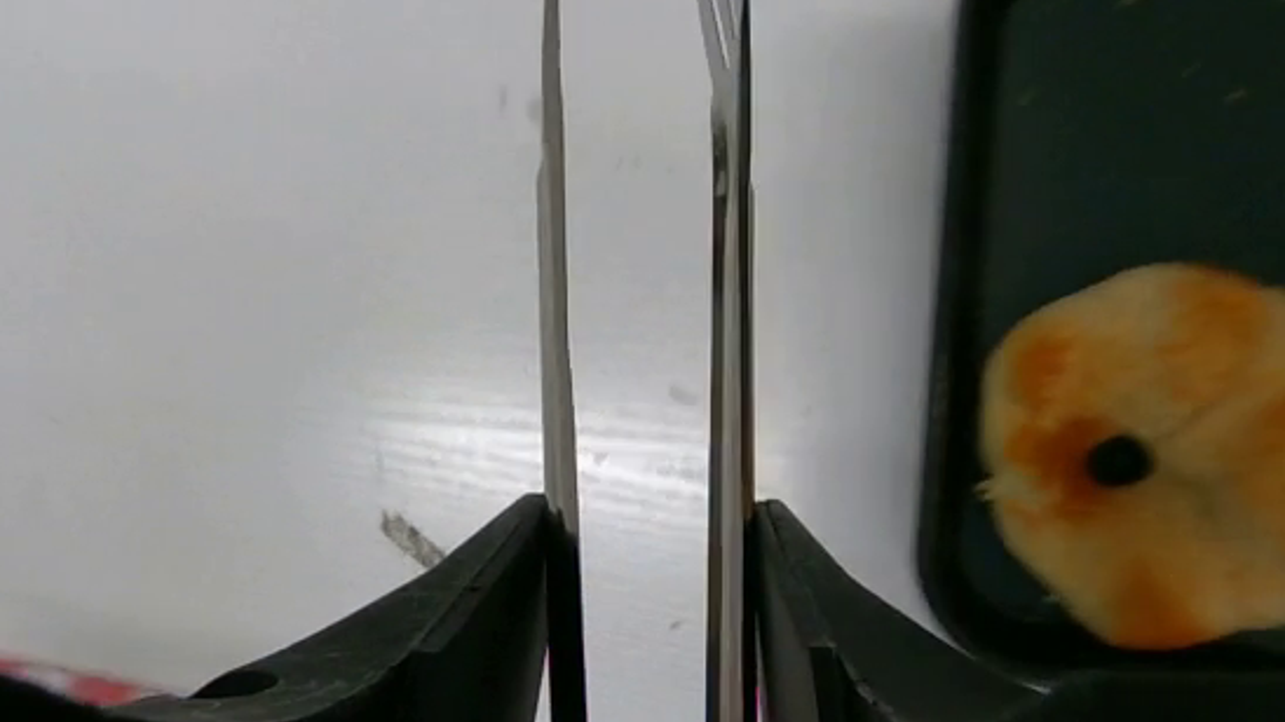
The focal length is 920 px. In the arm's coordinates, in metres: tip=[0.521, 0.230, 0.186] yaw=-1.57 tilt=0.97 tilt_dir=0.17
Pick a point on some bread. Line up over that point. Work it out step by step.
Bread: at (1194, 448)
Where the gripper would land: (790, 492)
Error right in the image ≈ 0.115 m
Error up in the image ≈ 0.013 m
Image right, in the arm's axes = (cos(yaw), sin(yaw)) = (cos(-1.57), sin(-1.57)) = (0.001, -1.000)
Image up, in the arm's axes = (-sin(yaw), cos(yaw)) = (1.000, 0.001)
Move = error right · image right + error up · image up = 0.115 · (0.001, -1.000) + 0.013 · (1.000, 0.001) = (0.013, -0.115) m
New position = tip + move = (0.521, 0.230) + (0.013, -0.115) = (0.534, 0.115) m
Distance to move = √(0.013² + (-0.115)²) = 0.116 m
Lined up already (within 0.02 m)? 0.116 ≥ 0.02, so no
